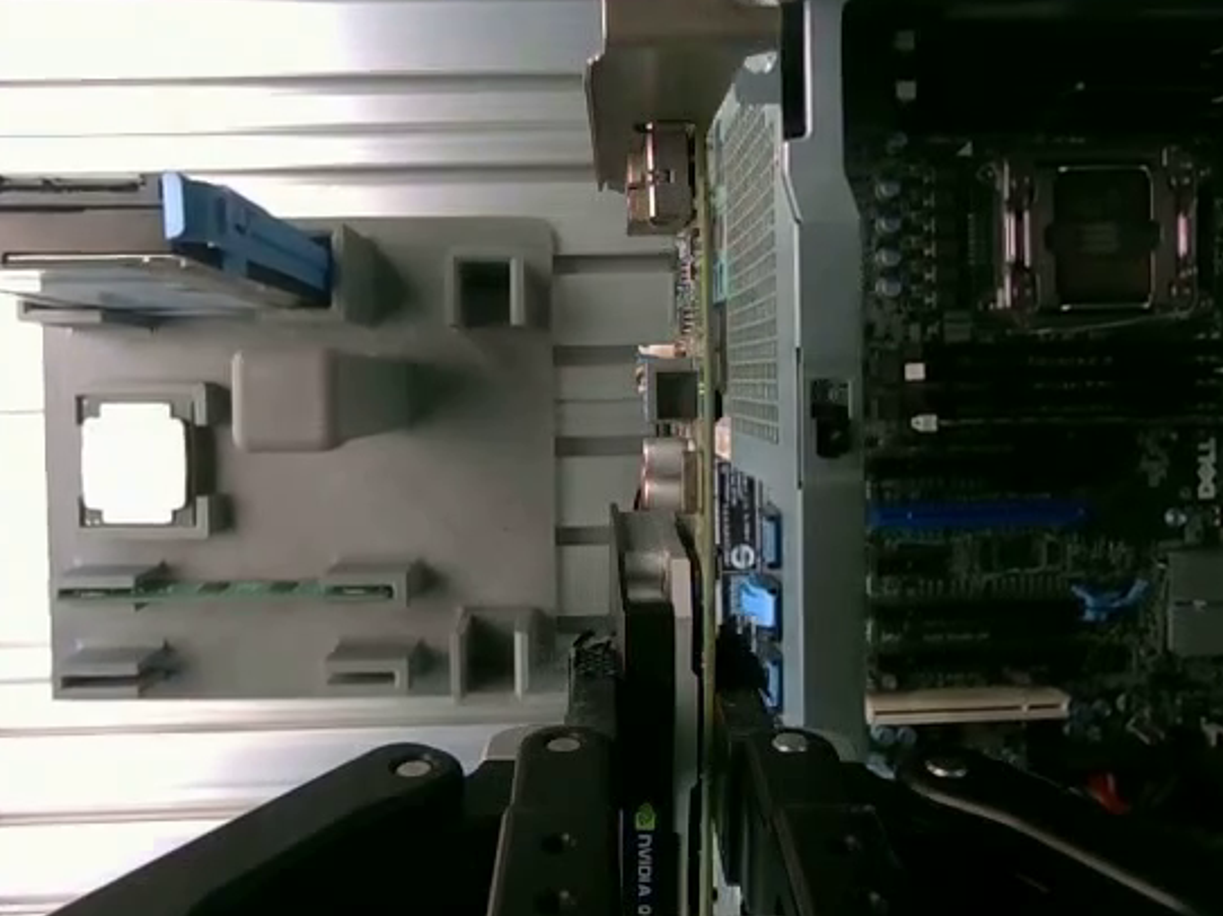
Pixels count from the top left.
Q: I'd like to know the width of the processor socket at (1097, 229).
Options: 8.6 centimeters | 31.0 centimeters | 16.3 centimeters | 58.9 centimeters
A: 8.6 centimeters
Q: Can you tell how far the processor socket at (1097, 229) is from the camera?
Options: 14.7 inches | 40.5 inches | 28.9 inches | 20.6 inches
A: 14.7 inches
